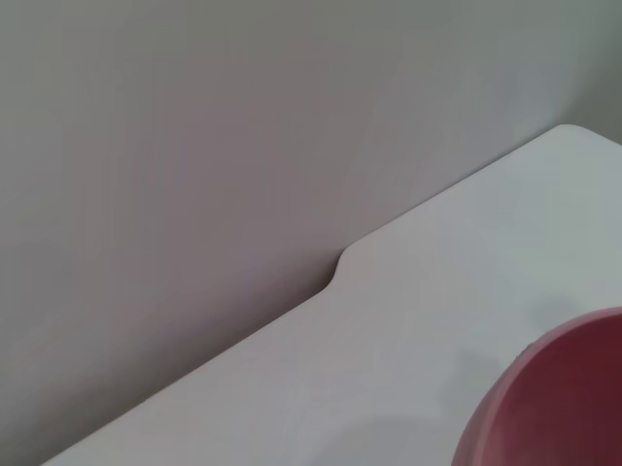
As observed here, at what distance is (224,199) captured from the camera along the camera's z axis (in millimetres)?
353

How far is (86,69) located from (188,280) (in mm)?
157

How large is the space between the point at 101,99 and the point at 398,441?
0.252 meters

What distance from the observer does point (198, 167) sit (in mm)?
324

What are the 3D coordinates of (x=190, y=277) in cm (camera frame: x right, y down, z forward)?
(-7.1, 2.6, 37.2)

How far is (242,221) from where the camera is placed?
0.377 metres

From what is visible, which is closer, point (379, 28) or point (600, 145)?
point (379, 28)

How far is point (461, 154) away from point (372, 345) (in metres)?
0.221

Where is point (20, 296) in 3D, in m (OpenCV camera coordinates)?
(-0.138, 0.030, 0.292)

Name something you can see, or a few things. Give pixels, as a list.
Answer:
- pink bowl [558, 402]

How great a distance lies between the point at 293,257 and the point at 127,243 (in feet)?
0.491

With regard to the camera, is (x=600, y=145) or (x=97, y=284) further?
(x=600, y=145)

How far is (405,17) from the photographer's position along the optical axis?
0.377 meters

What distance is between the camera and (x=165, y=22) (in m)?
0.263

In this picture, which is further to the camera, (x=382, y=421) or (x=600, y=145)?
(x=600, y=145)

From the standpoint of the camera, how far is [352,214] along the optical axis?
1.528 ft

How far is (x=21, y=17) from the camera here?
0.727 ft

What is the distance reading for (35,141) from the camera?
252mm
